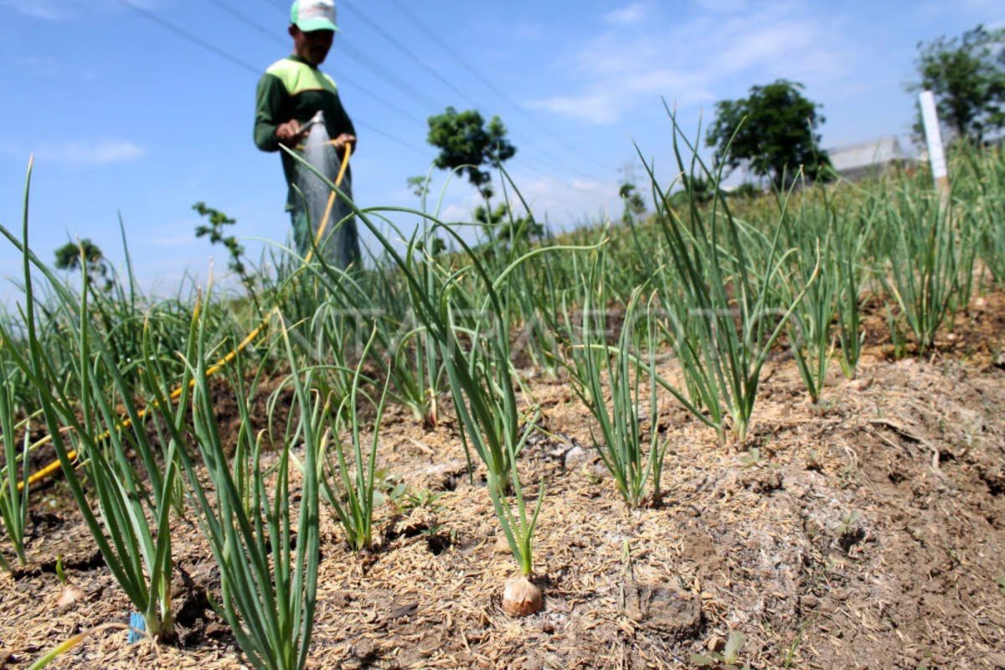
estimated width of the green long-sleeve shirt ... 0.48 metres
the green long-sleeve shirt span ... 0.73 metres
sensor-to-green long-sleeve shirt distance ... 4.35 metres
